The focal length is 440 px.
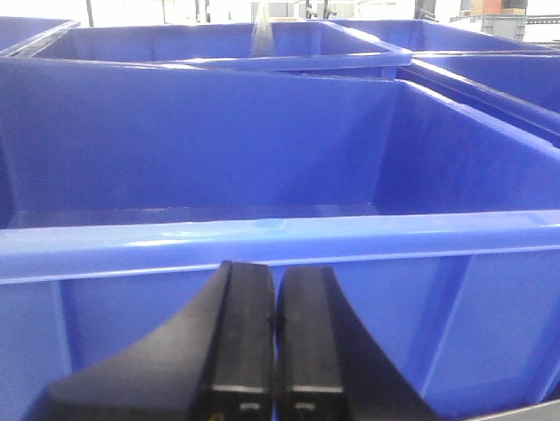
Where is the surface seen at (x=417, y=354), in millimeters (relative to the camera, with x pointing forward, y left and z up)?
(273, -83, -86)

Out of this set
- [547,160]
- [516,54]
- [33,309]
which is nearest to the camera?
[33,309]

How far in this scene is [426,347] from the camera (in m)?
0.27

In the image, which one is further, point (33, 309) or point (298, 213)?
point (298, 213)

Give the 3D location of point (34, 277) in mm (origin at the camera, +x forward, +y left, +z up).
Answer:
(181, 101, -27)

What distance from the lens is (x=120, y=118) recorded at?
471 mm

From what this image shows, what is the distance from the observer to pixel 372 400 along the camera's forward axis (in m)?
0.07

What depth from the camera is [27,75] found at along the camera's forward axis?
17.11 inches

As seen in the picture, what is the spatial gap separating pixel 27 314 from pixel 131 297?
4.5 cm

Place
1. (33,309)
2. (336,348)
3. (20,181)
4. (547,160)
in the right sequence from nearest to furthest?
(336,348), (33,309), (547,160), (20,181)

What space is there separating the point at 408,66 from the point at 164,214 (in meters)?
0.35

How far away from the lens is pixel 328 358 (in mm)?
81

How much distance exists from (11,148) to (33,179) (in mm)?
40

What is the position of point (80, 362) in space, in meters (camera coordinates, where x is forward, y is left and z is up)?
(0.213, 0.095, -0.072)

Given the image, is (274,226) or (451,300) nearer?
(274,226)

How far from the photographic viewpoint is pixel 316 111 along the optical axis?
0.52 metres

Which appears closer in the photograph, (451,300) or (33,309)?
(33,309)

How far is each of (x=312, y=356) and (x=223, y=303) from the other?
25 mm

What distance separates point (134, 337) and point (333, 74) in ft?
1.34

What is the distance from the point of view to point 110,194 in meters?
0.51

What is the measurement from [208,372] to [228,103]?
44.8 cm

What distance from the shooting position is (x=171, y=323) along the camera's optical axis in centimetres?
8.9

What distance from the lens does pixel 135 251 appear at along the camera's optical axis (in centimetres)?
18.3
